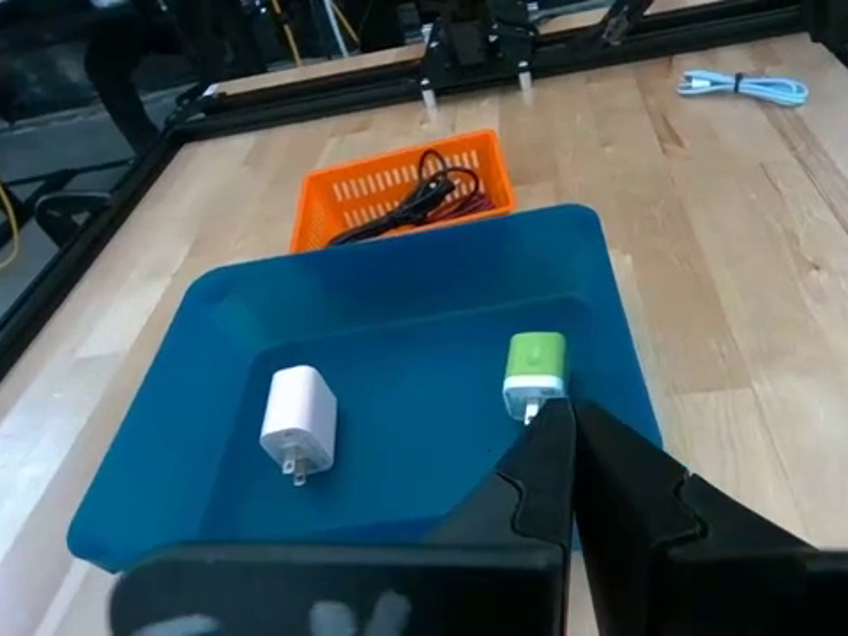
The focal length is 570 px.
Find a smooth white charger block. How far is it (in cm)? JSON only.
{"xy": [299, 424], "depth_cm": 29.1}
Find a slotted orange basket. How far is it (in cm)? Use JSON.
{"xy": [322, 198], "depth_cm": 45.7}
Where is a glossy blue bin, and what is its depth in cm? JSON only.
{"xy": [195, 336], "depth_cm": 34.0}
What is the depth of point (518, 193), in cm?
47.8
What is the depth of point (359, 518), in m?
0.295
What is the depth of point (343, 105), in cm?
65.4
